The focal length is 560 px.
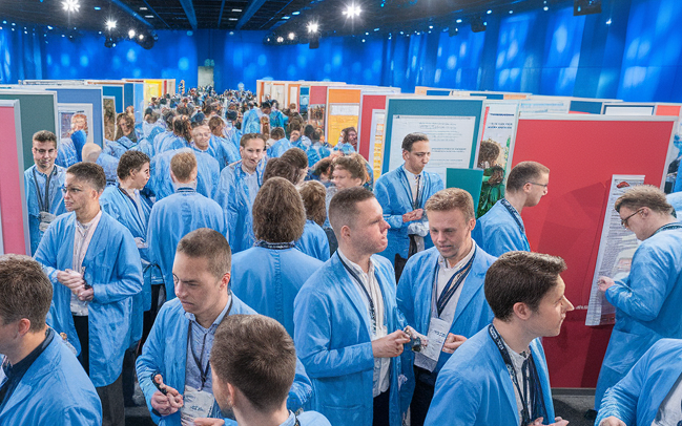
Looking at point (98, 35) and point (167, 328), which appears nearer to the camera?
point (167, 328)

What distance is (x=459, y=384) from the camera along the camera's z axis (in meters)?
2.24

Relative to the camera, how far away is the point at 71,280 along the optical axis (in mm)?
3189

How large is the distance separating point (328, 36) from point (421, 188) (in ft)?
113

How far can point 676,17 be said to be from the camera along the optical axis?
14636 mm

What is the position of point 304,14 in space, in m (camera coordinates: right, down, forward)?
(-1.89, -8.96, 25.89)

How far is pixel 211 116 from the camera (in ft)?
30.3

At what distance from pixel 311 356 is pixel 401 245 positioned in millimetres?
3668

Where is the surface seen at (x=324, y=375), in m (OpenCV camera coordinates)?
(-0.10, 0.78, 2.70)

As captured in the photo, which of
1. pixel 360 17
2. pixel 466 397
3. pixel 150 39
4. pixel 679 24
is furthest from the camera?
pixel 150 39

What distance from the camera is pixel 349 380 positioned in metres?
2.80

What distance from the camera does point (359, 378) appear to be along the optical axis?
282 cm

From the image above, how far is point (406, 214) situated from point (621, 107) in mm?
6067

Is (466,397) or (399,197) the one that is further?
(399,197)

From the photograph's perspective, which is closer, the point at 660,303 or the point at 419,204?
the point at 660,303

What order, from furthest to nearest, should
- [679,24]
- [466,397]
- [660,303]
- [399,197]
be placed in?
1. [679,24]
2. [399,197]
3. [660,303]
4. [466,397]

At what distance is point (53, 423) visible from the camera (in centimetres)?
167

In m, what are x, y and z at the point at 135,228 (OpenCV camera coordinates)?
(-1.85, 0.14, 4.76)

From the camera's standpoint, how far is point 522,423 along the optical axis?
8.08ft

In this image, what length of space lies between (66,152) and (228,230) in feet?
9.75

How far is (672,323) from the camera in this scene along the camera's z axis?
13.0 feet

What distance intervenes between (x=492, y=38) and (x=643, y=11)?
728 cm

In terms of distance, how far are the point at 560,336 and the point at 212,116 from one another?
619 centimetres
